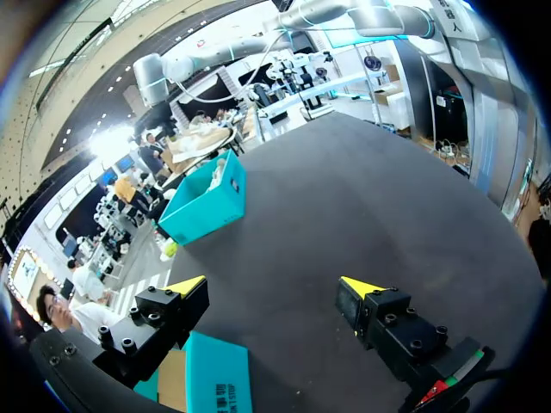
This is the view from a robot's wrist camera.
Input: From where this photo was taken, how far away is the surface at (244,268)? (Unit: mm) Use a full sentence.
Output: Measured from the camera, the surface at (244,268) is 435 mm away.
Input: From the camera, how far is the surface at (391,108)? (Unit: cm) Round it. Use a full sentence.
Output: In camera coordinates, the surface at (391,108) has a depth of 149 cm.
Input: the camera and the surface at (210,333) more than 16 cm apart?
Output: Yes.
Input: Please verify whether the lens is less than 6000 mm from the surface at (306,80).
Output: Yes.
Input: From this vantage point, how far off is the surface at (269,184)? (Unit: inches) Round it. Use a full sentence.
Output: The z-distance from the camera to the surface at (269,184) is 27 in.
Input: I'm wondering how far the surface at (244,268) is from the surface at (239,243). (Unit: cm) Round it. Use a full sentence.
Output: In the real scene, the surface at (239,243) and the surface at (244,268) are separated by 10 cm, point to point.
